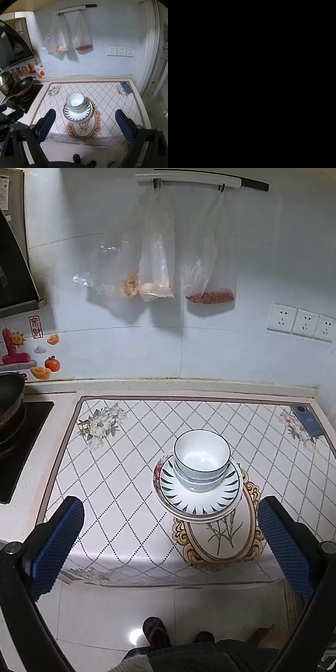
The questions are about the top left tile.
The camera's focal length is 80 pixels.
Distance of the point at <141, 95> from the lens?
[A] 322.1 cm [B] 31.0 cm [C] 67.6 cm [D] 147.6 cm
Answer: C
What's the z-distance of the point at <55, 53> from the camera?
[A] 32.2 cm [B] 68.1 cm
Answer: B
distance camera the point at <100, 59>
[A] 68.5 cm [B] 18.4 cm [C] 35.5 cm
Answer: A
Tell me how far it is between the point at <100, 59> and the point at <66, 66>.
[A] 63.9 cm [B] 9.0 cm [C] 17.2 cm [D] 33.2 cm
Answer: D
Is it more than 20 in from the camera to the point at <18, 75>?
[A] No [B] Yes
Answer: B
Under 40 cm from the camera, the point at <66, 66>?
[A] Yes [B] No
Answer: B
